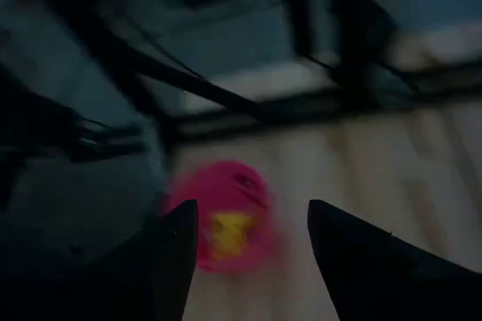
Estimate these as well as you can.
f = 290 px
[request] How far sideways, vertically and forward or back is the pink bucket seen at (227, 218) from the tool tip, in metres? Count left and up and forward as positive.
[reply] 0.014, -0.179, 0.285
